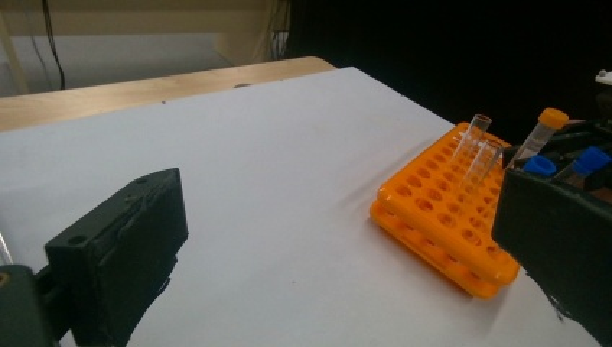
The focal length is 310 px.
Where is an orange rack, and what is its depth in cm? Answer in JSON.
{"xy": [436, 219], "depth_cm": 26.6}
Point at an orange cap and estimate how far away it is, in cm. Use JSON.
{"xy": [553, 119], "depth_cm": 28.7}
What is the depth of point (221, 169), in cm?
32.6
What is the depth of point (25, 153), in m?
0.281
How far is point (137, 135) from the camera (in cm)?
33.8
